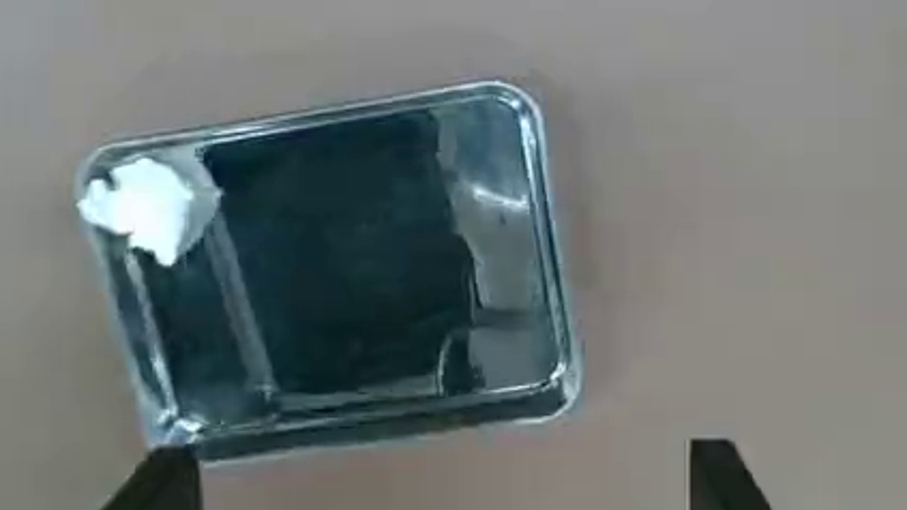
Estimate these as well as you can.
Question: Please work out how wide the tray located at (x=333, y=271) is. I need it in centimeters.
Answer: 26.4cm

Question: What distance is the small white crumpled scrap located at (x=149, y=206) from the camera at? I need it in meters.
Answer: 0.476m

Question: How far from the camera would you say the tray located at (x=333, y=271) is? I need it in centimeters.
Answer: 48.2cm

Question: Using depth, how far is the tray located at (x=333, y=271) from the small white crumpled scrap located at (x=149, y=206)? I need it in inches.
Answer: 4.4in

